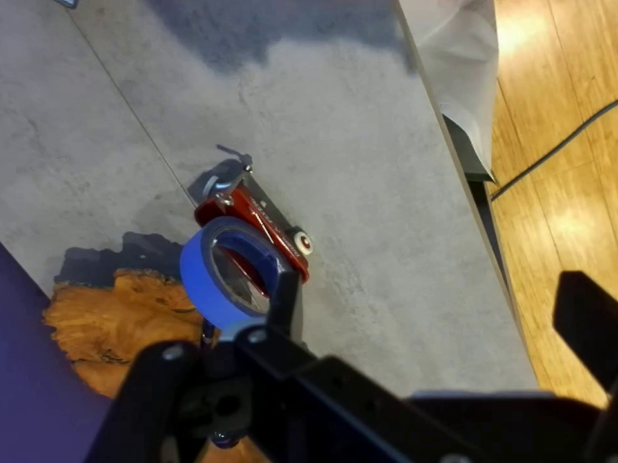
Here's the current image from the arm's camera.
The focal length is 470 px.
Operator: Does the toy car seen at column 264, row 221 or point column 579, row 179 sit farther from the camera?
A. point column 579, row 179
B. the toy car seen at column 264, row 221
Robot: A
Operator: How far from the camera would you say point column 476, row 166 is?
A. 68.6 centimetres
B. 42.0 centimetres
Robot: A
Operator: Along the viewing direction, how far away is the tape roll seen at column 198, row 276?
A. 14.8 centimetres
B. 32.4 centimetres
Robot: B
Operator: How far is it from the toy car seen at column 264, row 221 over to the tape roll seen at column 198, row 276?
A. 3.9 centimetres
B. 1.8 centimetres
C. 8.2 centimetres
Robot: C
